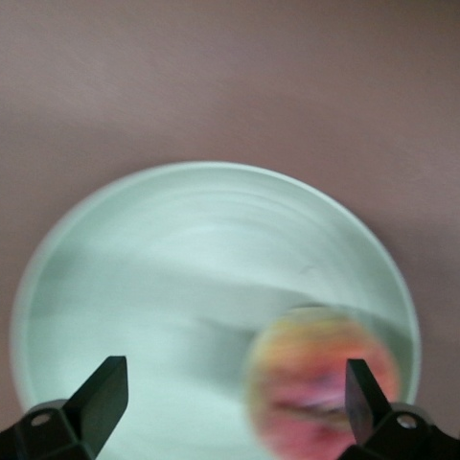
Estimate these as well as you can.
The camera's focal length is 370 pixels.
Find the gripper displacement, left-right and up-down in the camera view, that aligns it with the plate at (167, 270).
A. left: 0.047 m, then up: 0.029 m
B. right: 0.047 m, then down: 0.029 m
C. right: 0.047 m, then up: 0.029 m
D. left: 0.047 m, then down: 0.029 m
A.
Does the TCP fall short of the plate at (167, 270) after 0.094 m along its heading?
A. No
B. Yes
A.
